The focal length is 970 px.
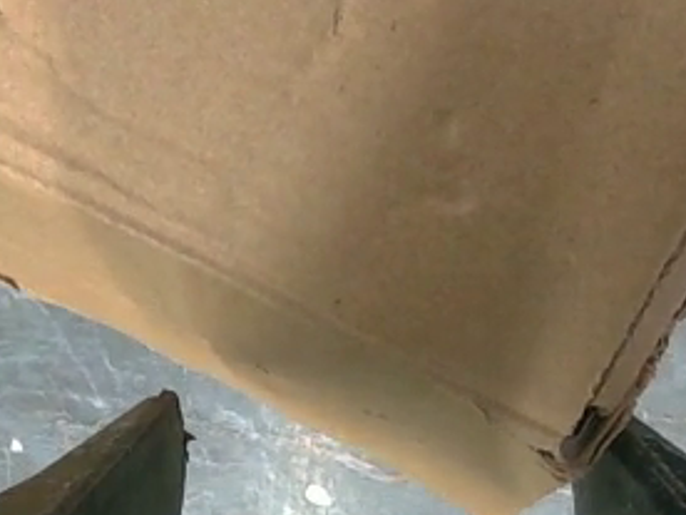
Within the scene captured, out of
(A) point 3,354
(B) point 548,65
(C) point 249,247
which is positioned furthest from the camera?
(A) point 3,354

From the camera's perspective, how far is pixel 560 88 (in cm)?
10.6

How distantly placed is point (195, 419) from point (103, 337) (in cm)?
3.2

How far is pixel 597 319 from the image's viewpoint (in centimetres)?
11.3

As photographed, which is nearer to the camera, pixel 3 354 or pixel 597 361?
pixel 597 361

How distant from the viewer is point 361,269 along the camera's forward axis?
121 mm

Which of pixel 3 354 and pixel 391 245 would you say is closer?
pixel 391 245

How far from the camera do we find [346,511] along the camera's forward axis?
249mm

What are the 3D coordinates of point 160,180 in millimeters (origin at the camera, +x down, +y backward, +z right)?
(-10, -126, -23)

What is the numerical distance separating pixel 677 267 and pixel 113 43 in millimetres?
73

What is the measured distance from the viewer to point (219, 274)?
5.11 inches

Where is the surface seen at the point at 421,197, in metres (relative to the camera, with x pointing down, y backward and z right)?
(-0.007, -0.115, 0.009)

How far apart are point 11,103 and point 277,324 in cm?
4.5

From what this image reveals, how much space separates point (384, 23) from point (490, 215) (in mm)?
25

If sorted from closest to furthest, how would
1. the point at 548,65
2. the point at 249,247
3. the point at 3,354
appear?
the point at 548,65
the point at 249,247
the point at 3,354

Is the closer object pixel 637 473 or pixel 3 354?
pixel 637 473

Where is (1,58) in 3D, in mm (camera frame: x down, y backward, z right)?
(-25, -127, -43)

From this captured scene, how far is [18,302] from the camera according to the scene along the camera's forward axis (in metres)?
0.259

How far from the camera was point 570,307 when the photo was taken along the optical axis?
114mm

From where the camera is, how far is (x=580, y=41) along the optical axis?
103mm

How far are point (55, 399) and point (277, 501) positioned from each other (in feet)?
0.226

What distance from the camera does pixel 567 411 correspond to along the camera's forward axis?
119 mm
